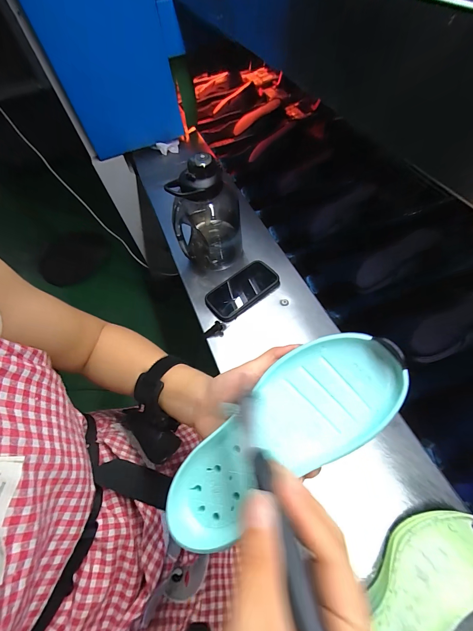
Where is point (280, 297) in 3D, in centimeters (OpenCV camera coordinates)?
(9.0, -3.6, 56.7)

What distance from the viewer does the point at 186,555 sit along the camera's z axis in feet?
1.073

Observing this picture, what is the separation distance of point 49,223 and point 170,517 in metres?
1.946

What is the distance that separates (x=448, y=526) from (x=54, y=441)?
444mm

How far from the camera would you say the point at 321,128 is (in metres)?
0.858

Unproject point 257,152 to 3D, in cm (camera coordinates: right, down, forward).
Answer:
(6.9, -54.3, 92.0)

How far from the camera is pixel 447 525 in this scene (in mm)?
334

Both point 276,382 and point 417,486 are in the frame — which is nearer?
point 276,382

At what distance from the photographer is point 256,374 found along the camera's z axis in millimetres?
240

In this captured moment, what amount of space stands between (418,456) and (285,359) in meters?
0.329

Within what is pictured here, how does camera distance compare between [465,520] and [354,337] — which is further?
[465,520]

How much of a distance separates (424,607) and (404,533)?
0.067 meters

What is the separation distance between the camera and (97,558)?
10.49 inches

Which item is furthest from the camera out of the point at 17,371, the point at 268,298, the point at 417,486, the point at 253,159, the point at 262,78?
the point at 262,78

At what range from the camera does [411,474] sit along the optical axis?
394 mm

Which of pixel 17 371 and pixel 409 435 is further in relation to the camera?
pixel 409 435

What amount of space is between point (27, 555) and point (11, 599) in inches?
0.78

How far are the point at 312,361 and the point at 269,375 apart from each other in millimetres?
38

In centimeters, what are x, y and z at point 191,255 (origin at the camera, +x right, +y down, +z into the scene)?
(-9.9, -13.2, 60.9)

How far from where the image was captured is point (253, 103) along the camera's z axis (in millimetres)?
1017

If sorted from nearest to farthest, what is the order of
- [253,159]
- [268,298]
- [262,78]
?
[268,298]
[253,159]
[262,78]

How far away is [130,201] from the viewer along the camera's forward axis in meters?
1.032

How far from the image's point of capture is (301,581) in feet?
0.392
